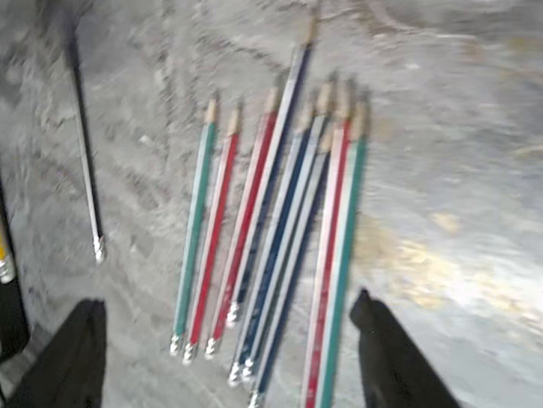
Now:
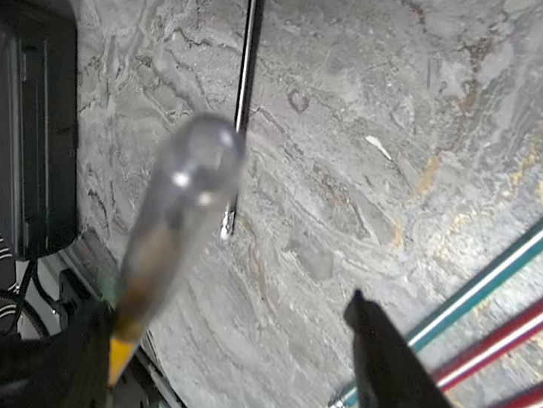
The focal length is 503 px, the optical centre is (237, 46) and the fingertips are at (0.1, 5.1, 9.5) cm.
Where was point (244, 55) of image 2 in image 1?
[80, 115]
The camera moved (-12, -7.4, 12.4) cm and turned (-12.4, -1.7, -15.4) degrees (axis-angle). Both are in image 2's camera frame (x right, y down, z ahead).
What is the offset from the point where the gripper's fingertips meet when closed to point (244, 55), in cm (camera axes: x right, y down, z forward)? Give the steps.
Same point in image 1: (80, 115)
Lens distortion: small
Corrected for the turn = (80, 115) rotated by (12.4, 1.7, 15.4) degrees = (98, -35)
Shift in x = 98 - 244 = -146 px
Pixels from centre = 98 - 237 = -139 px
Depth = (focal length · move right - pixels from centre · move ahead) / shift = (503 · (-12) - (-139) · 12.4) / (-146) = (-6036 - (-1723.6)) / (-146) = -4312.4 / (-146) = 29.5 cm
Right of the camera = (x - centre x) · depth / focal length = (244 - 237) · 29.5 / 503 = 0.4 cm
Down from the camera = (y - centre y) · depth / focal length = (55 - 46) · 29.5 / 503 = 0.5 cm
Offset = (right, down, depth) - fingertips = (0.4, 0.5, 29.5) - (0.1, 5.1, 9.5) = (0.3, -4.6, 20.0) cm
Between the fingers? no
